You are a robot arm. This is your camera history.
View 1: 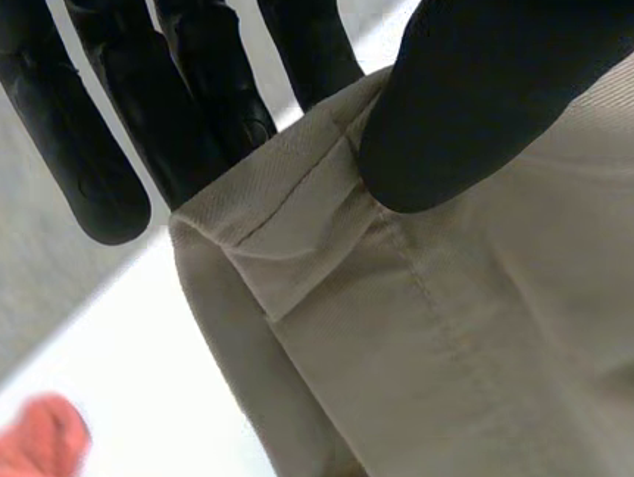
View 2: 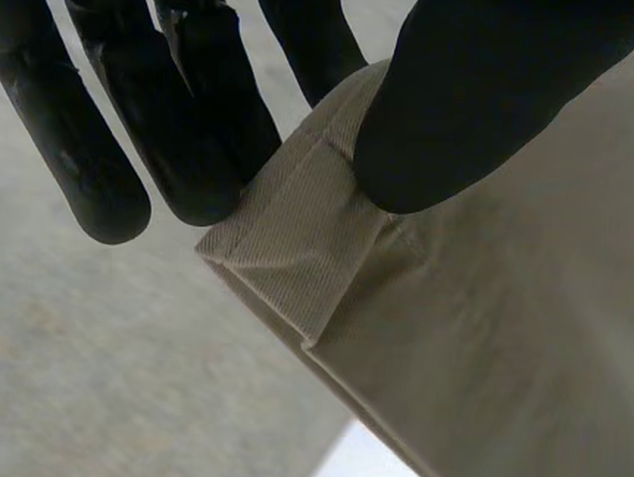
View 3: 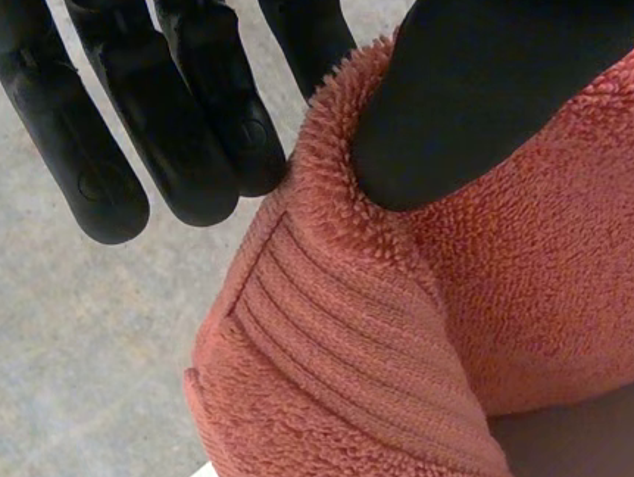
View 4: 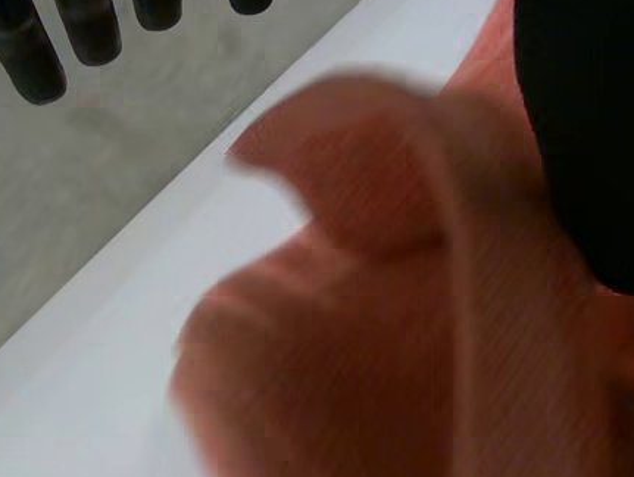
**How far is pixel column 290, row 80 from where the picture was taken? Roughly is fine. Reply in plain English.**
The distance between the camera and pixel column 290, row 80 comes out to 63cm.

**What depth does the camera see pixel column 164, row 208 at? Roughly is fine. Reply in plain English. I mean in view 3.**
In camera coordinates, pixel column 164, row 208 has a depth of 64cm.

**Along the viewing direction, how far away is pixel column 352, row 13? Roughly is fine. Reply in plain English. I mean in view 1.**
The distance from the camera to pixel column 352, row 13 is 79cm.

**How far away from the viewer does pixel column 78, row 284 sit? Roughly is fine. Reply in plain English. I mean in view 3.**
Pixel column 78, row 284 is at a depth of 62cm.

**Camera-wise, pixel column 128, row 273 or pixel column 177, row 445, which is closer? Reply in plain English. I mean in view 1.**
Between pixel column 177, row 445 and pixel column 128, row 273, the nearer to the camera turns out to be pixel column 177, row 445.

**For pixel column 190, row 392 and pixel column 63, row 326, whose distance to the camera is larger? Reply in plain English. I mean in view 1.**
Of pixel column 190, row 392 and pixel column 63, row 326, the one farther from the camera is pixel column 63, row 326.

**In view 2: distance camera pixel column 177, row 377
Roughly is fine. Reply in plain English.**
Looking through the camera, pixel column 177, row 377 is about 74cm away.

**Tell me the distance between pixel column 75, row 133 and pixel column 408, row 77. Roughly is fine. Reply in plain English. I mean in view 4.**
The 3D distance between pixel column 75, row 133 and pixel column 408, row 77 comes to 35cm.

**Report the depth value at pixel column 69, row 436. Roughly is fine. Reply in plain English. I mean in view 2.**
The depth of pixel column 69, row 436 is 69cm.

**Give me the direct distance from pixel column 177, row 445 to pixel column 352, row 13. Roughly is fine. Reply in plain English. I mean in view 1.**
Pixel column 177, row 445 and pixel column 352, row 13 sit about 62cm from each other.

